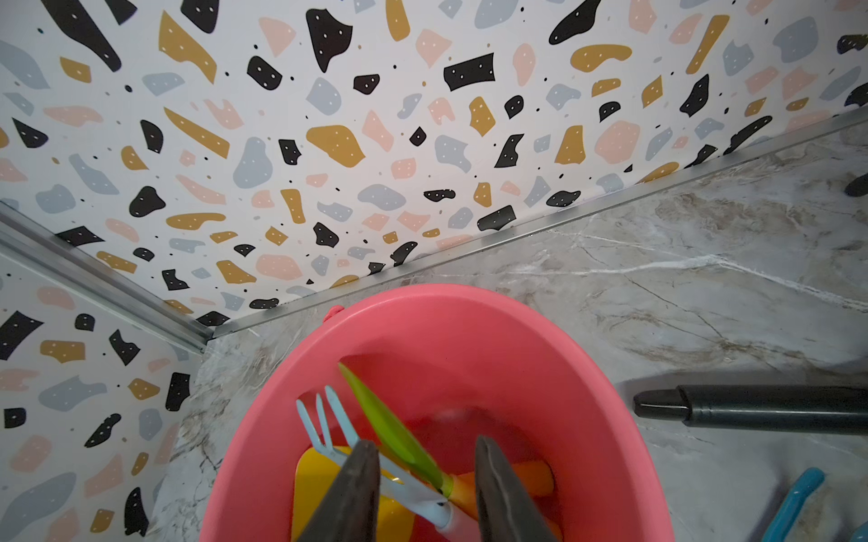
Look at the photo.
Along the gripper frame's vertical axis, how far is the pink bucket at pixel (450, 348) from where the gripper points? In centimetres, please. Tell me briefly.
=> Move 5.6 centimeters down.
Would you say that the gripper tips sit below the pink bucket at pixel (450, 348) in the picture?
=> Yes.
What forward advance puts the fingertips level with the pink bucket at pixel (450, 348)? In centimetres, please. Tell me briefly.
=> Close to 11.9 centimeters.
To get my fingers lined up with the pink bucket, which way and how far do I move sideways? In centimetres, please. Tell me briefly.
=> For the pink bucket: 1.6 centimeters to the right.
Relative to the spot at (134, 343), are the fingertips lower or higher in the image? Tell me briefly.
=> In the image, the fingertips appear lower than the spot at (134, 343).
